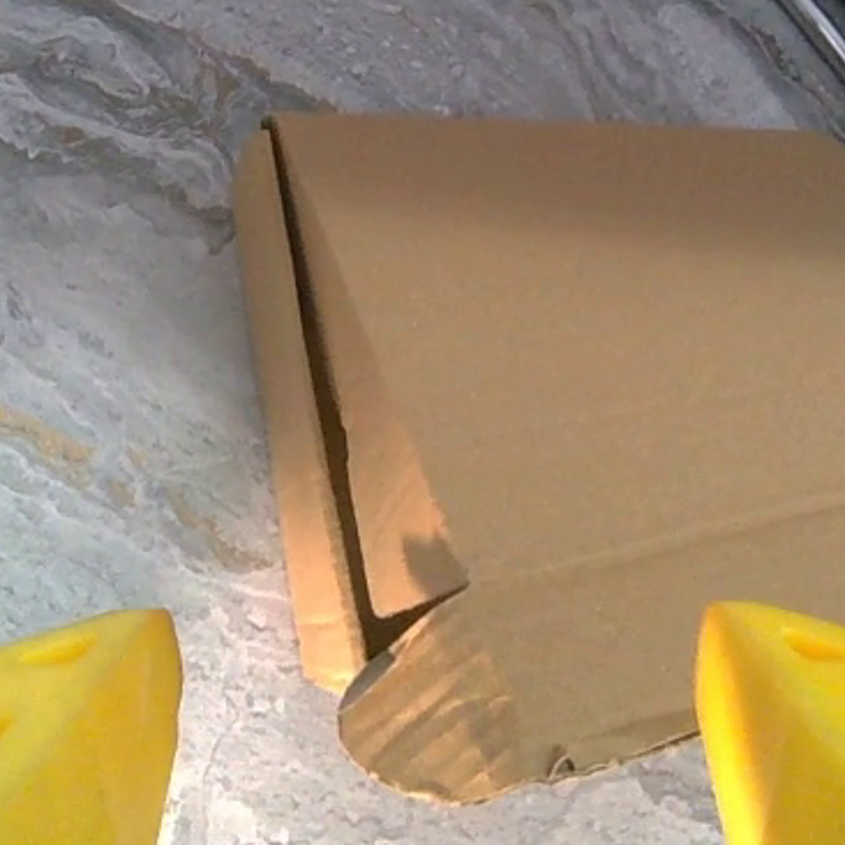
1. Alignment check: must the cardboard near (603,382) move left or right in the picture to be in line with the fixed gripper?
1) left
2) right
1
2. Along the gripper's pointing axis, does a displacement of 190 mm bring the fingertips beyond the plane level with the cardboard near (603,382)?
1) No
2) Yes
2
